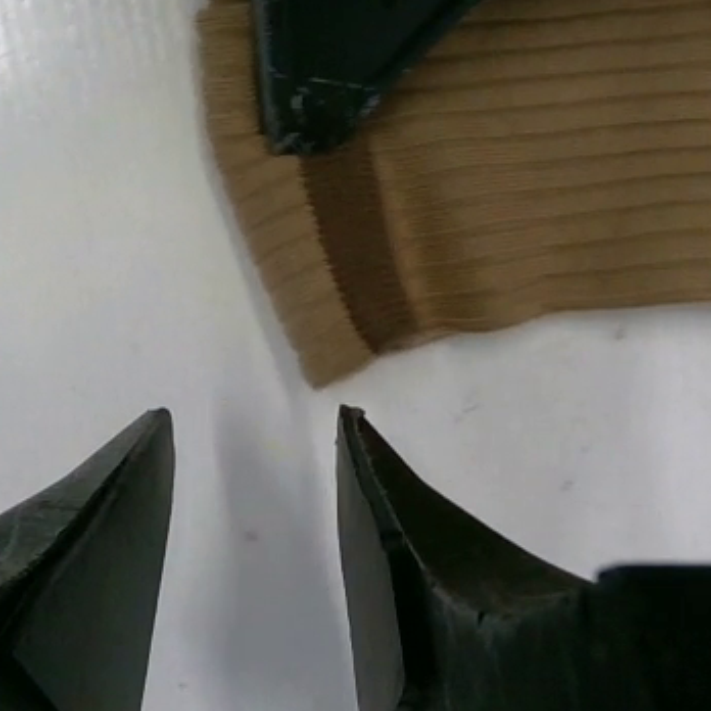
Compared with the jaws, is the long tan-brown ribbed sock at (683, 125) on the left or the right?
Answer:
Right, that's it.
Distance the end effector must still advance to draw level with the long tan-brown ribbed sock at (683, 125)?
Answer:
7.1 cm in the pointing direction.
